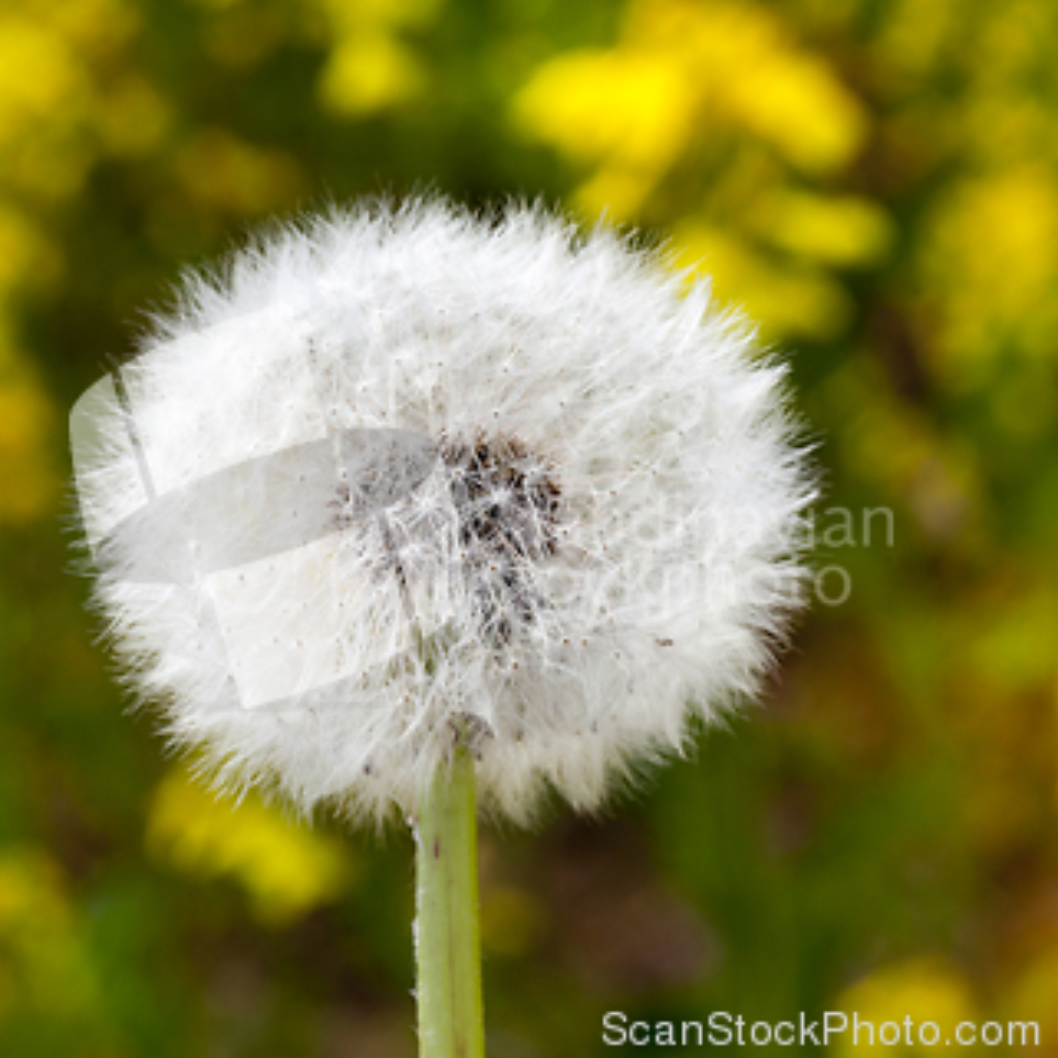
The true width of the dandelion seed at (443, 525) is 4.4 cm.
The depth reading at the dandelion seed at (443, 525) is 11.7 cm.
